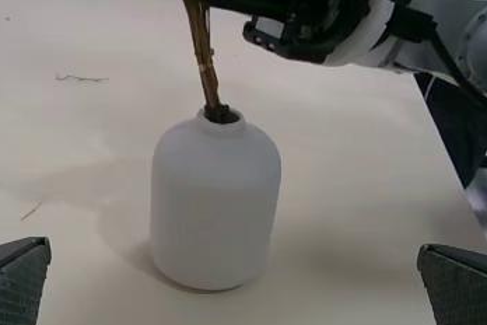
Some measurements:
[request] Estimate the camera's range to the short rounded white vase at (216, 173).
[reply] 275 millimeters
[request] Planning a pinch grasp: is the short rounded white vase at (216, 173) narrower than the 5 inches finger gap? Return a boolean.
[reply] True
